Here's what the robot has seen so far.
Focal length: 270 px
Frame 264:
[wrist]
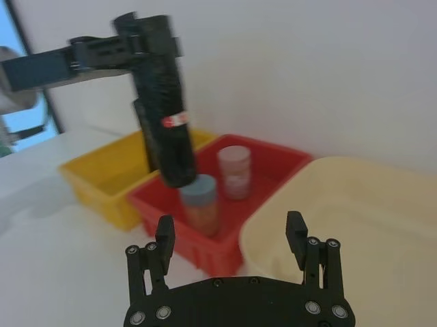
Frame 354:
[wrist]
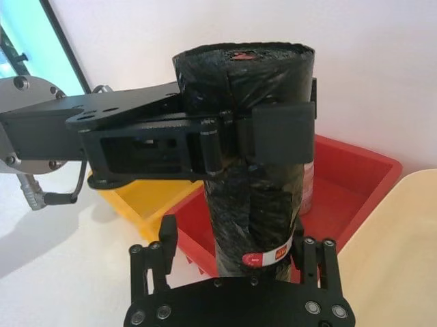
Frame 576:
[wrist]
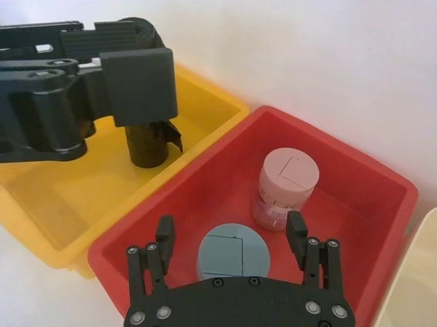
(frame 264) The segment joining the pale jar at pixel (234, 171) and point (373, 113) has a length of 21.5 centimetres.
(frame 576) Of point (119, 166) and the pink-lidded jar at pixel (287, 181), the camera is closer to the pink-lidded jar at pixel (287, 181).
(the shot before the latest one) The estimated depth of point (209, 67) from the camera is 9.3 centimetres.
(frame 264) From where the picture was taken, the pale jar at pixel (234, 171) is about 42.1 centimetres away.
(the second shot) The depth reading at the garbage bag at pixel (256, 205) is 10.7 centimetres.
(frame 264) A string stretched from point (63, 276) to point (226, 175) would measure 26.8 centimetres.
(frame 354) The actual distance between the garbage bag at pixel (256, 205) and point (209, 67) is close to 5.5 centimetres.
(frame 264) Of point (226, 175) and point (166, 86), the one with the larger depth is point (226, 175).
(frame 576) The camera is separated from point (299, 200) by 23.4 centimetres.
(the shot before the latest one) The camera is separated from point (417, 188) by 29.9 centimetres.
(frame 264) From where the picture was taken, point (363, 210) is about 40.6 centimetres away.
